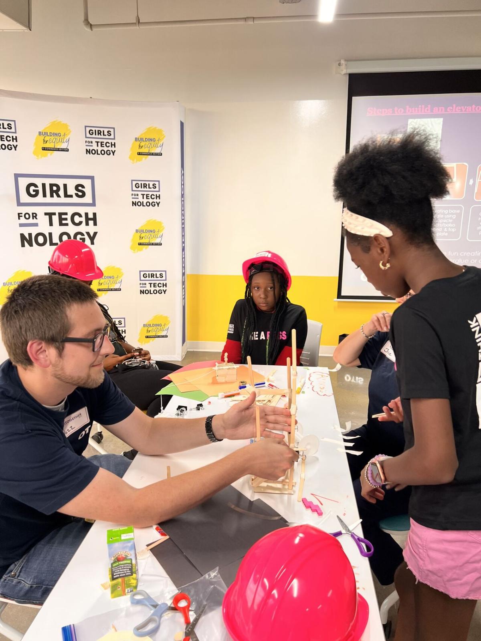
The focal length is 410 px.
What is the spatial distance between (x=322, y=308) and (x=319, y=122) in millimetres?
2287

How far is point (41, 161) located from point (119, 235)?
1.11 metres

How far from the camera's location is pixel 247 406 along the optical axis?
5.32 ft

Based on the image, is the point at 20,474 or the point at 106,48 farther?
the point at 106,48

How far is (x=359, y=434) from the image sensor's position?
217 cm

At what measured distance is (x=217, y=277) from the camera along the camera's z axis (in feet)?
18.2

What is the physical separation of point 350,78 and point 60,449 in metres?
5.06

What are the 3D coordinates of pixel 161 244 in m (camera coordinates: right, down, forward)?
(-0.94, -0.91, 4.95)

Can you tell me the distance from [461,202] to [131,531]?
5.07m

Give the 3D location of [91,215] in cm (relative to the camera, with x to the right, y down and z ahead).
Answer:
(-171, -121, 477)

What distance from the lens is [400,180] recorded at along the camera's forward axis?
1.11 meters

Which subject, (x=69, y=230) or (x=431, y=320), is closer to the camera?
(x=431, y=320)

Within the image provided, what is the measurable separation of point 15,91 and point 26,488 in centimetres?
517

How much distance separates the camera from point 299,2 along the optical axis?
462 centimetres

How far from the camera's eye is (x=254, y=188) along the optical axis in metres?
5.28

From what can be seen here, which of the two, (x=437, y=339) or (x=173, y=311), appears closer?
(x=437, y=339)

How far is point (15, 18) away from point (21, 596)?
5.03 m

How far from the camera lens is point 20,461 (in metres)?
1.18

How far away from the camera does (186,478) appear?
1278mm

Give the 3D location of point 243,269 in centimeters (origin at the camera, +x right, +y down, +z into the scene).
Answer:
(2, -38, 302)

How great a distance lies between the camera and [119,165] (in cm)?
474
